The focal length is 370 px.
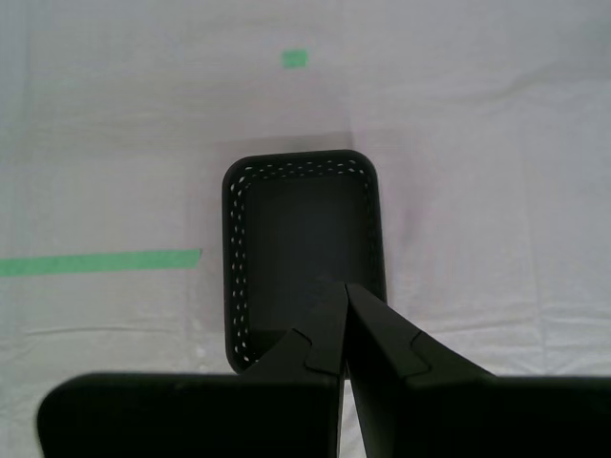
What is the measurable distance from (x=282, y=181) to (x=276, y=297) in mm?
117

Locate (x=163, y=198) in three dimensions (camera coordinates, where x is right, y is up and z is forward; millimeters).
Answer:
(-156, 34, 390)

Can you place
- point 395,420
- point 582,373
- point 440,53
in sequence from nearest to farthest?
1. point 395,420
2. point 582,373
3. point 440,53

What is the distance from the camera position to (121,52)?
0.409 metres

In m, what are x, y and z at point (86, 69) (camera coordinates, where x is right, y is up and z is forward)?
(-0.252, 0.181, 0.410)

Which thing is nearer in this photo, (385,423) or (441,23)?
(385,423)

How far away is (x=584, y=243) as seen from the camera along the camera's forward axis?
1.160ft

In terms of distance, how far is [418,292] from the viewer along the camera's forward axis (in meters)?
0.359

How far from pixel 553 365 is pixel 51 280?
0.508m

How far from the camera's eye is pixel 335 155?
32.5cm

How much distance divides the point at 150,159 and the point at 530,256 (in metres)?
0.398

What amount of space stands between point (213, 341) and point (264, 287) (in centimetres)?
7.4

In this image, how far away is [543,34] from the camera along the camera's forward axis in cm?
37.6

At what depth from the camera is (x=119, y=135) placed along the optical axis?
1.313 feet

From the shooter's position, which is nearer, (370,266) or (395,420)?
(395,420)

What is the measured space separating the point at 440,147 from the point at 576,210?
14.3 cm

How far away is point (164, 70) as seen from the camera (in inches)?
15.91

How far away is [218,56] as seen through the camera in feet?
1.318

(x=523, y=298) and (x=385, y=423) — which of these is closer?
(x=385, y=423)

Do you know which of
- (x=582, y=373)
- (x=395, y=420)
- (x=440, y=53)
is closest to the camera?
(x=395, y=420)

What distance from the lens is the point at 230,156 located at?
0.390 meters

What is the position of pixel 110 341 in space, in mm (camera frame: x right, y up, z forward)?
(-207, -112, 377)

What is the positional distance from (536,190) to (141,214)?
401mm
